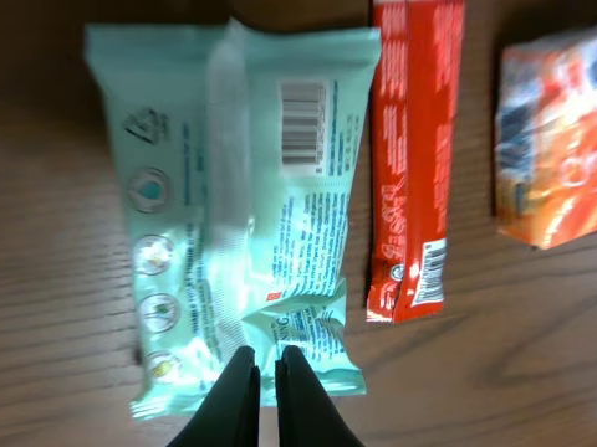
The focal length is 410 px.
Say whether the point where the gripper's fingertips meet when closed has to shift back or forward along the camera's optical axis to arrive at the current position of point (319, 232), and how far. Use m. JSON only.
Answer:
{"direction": "forward", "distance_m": 0.036}

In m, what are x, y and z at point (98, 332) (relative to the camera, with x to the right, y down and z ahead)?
(-0.073, 0.040, 0.142)

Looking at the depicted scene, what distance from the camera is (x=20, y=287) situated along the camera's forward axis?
0.418 ft

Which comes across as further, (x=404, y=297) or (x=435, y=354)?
(x=435, y=354)

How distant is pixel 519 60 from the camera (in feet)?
0.461

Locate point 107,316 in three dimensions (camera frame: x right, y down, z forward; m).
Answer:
(-0.069, 0.034, 0.141)

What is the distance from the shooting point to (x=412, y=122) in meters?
0.141

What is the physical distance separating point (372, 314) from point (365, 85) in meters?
0.093

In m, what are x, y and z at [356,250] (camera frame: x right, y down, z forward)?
(0.023, 0.011, 0.164)

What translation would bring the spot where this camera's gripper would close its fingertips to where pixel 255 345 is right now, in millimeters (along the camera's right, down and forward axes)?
(-6, 6, 37)

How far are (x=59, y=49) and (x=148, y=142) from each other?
38 millimetres

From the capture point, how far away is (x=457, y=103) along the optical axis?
0.154 metres

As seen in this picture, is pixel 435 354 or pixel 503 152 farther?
pixel 435 354

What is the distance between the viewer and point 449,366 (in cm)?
20.8

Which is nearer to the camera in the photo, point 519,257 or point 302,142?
point 302,142

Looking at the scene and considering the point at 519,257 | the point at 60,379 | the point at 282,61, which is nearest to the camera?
the point at 282,61

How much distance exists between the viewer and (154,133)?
107 millimetres

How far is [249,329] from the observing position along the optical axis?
0.130m

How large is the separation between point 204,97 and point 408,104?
0.070 meters

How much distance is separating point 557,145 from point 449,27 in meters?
0.054

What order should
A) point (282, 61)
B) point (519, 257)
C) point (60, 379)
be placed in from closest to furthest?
point (282, 61), point (60, 379), point (519, 257)

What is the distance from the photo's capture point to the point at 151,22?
11.3 cm

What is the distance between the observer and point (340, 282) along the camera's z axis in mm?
145

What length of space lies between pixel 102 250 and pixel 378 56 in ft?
0.365

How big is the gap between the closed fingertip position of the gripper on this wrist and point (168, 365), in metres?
0.044

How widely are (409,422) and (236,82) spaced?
194mm

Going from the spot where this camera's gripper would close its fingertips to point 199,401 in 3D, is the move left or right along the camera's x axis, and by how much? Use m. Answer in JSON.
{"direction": "left", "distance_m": 0.026}
